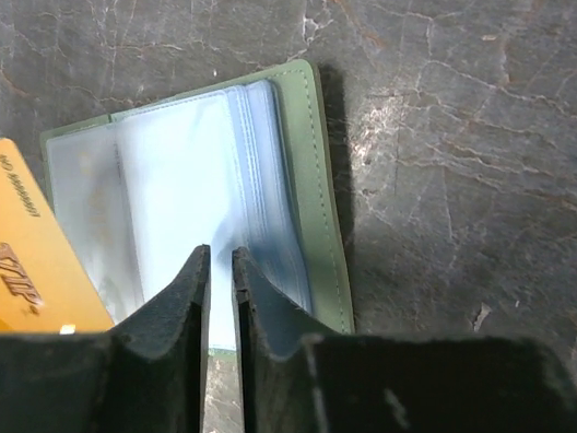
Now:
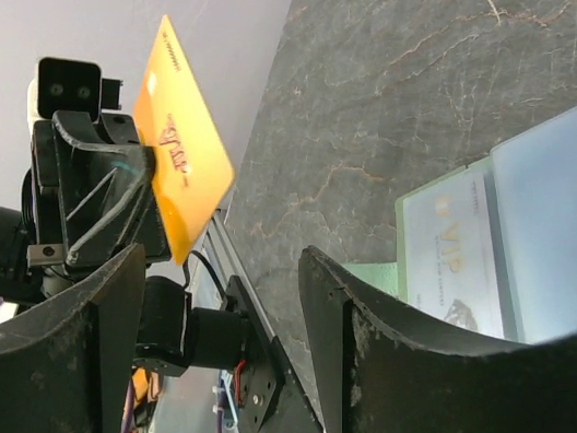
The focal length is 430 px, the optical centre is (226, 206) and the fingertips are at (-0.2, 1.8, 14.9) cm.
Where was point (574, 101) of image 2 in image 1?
[209, 67]
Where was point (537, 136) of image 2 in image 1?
[162, 119]
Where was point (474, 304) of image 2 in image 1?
[122, 287]
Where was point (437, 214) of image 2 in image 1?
[82, 172]
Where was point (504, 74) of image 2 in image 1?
out of view
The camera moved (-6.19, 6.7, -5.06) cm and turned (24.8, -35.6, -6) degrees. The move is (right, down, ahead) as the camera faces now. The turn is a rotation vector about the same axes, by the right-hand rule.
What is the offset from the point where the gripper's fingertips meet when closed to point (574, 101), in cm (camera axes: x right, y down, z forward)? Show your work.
Match in image 1: (209, 67)
Lens distortion: small
Corrected for the turn = (209, 67) rotated by (-24.8, 35.6, 6) degrees = (514, 271)
Parallax in y = 271 - 101 = 170 px
Pixels from centre = 271 - 206 = 65 px
Depth = (focal length * move down - pixels from centre * move ahead) / parallax = (430 * 6.7 - 65 * (-5.06)) / 170 = (2881 - (-328.9)) / 170 = 3209.9 / 170 = 18.9 cm
Right of the camera ~ 15.5 cm
Down from the camera ~ -4.7 cm
From the fingertips = (right, down, depth) - fingertips = (15.5, -4.7, 18.9) - (-0.2, 1.8, 14.9) = (15.7, -6.5, 4.0) cm
If I closed now, would that point be between the fingertips? no
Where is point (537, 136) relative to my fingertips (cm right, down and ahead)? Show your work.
Match in image 1: (162, 119)
Lens distortion: small
Corrected for the turn = (162, 119) rotated by (-24.8, 35.6, 6) degrees = (452, 325)
Parallax in y = 325 - 136 = 189 px
Pixels from centre = 325 - 206 = 119 px
Depth = (focal length * move down - pixels from centre * move ahead) / parallax = (430 * 6.7 - 119 * (-5.06)) / 189 = (2881 - (-602.14)) / 189 = 3483.14 / 189 = 18.4 cm
Right of the camera ~ 13.5 cm
Down from the camera ~ -3.0 cm
From the fingertips = (right, down, depth) - fingertips = (13.5, -3.0, 18.4) - (-0.2, 1.8, 14.9) = (13.7, -4.8, 3.5) cm
If I closed now, would that point be between the fingertips? no
